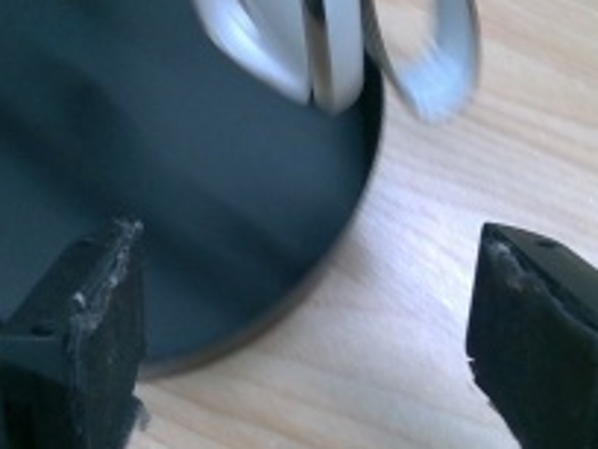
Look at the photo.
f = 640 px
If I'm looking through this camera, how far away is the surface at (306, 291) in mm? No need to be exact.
186 mm, roughly.
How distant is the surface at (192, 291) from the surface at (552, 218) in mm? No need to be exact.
They're about 111 mm apart.
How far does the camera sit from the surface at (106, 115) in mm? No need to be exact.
201 mm or so.
